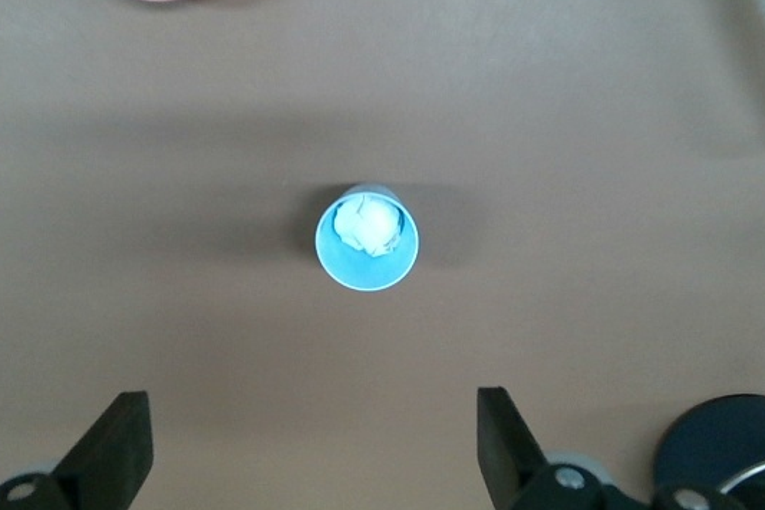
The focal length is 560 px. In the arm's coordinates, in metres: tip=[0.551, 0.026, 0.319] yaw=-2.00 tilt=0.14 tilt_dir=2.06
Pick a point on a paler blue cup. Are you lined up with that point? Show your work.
Paler blue cup: pixel (359, 270)
Where the gripper would land: (368, 176)
Gap right in the image ≈ -0.005 m
Gap up in the image ≈ -0.066 m
Image right, in the arm's axes = (cos(yaw), sin(yaw)) = (cos(-2.00), sin(-2.00)) = (-0.416, -0.909)
Image up, in the arm's axes = (-sin(yaw), cos(yaw)) = (0.909, -0.416)
Move = gap right × image right + gap up × image up = -0.005 × (-0.416, -0.909) + (-0.066) × (0.909, -0.416) = (-0.058, 0.032) m
Goal = tip + move = (0.551, 0.026) + (-0.058, 0.032) = (0.493, 0.058) m
Length of the move = √((-0.058)² + 0.032²) = 0.066 m
Lined up (within 0.02 m)? 0.066 ≥ 0.02, so no
